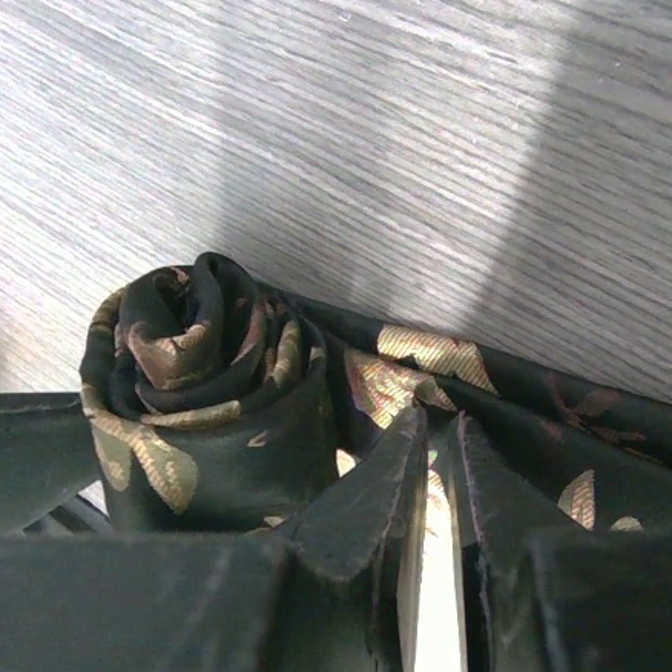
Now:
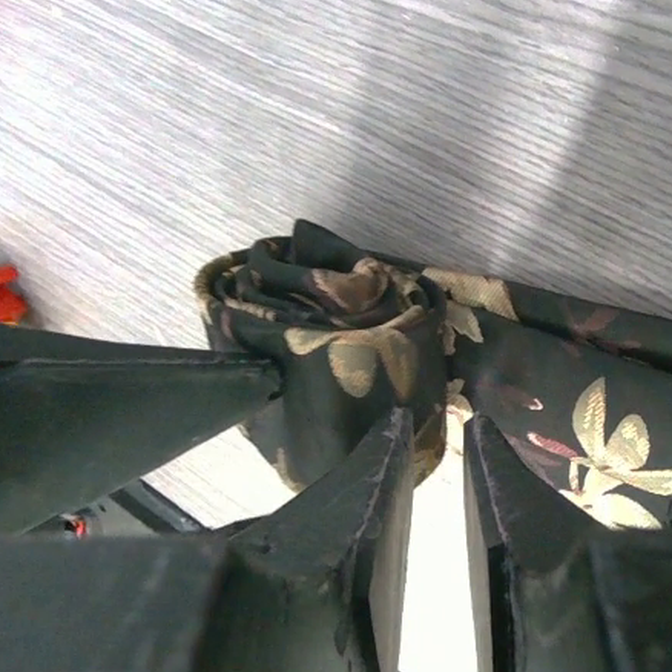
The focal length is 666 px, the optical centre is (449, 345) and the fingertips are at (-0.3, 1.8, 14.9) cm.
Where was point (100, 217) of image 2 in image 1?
[24, 243]
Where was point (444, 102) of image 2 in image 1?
[396, 128]
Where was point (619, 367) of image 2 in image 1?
[614, 460]
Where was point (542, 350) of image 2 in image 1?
[520, 431]
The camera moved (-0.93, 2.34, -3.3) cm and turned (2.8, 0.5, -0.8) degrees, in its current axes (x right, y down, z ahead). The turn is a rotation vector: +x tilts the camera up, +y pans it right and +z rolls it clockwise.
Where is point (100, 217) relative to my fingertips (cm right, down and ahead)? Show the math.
Same point in image 1: (24, 243)
Lens distortion: small
Corrected for the turn = (24, 243) rotated by (-2.8, -0.5, 0.8) degrees = (20, 270)
Disparity in x = 20 - 100 = -80 px
Pixels from centre = 20 - 449 = -429 px
Depth = (focal length * move right - pixels from centre * move ahead) / disparity = (666 * (-0.93) - (-429) * (-3.3)) / (-80) = (-619.38 - 1415.7) / (-80) = -2035.08 / (-80) = 25.4 cm
Right of the camera ≈ -13.4 cm
Down from the camera ≈ -5.0 cm
Offset = (right, down, depth) - fingertips = (-13.4, -5.0, 25.4) - (-0.3, 1.8, 14.9) = (-13.1, -6.8, 10.5) cm
Between the fingers? no
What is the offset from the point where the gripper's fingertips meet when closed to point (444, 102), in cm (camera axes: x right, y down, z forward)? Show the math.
Same point in image 1: (396, 128)
Lens distortion: small
Corrected for the turn = (396, 128) rotated by (-2.8, -0.5, 0.8) degrees = (394, 163)
Disparity in y = 163 - 102 = 61 px
Pixels from centre = 163 - 345 = -182 px
Depth = (focal length * move down - pixels from centre * move ahead) / disparity = (666 * 2.34 - (-182) * (-3.3)) / 61 = (1558.44 - 600.6) / 61 = 957.84 / 61 = 15.7 cm
Right of the camera = (x - centre x) * depth / focal length = (444 - 449) * 15.7 / 666 = -0.1 cm
Down from the camera = (y - centre y) * depth / focal length = (102 - 345) * 15.7 / 666 = -5.7 cm
Offset = (right, down, depth) - fingertips = (-0.1, -5.7, 15.7) - (-0.3, 1.8, 14.9) = (0.2, -7.5, 0.8) cm
Between the fingers? no
